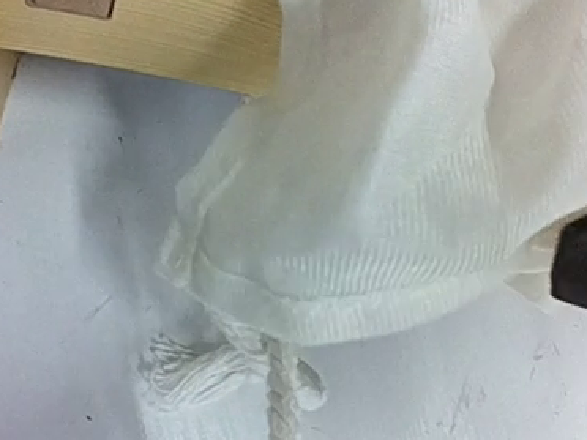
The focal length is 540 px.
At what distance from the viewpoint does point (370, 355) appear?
19.7 centimetres

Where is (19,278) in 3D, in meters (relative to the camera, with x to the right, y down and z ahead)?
(-0.086, 0.018, 0.154)

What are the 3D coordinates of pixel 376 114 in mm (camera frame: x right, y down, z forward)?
(13, -17, 84)

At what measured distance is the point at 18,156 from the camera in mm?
165

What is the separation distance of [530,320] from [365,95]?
197mm

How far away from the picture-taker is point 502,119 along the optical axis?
3.60 inches

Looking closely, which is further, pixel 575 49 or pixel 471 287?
pixel 471 287

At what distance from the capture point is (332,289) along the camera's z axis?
9.7 centimetres

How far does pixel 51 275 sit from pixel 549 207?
5.59 inches

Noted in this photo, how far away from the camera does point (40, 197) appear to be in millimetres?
164

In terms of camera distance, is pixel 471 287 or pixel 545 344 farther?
pixel 545 344

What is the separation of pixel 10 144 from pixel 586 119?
0.553ft

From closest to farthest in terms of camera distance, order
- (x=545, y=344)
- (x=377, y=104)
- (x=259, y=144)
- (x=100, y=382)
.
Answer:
(x=377, y=104) < (x=259, y=144) < (x=100, y=382) < (x=545, y=344)

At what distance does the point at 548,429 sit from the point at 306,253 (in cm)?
20.1

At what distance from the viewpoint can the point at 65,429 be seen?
146 mm

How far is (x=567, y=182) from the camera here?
89mm

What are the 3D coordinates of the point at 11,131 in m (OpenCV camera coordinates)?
(-0.096, -0.031, 0.167)

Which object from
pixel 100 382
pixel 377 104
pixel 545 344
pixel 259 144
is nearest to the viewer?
pixel 377 104

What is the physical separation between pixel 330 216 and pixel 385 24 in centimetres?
3.4

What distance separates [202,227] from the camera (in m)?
0.111

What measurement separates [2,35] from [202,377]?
0.388ft

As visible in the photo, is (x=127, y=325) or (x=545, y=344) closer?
(x=127, y=325)

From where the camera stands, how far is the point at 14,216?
0.159 metres
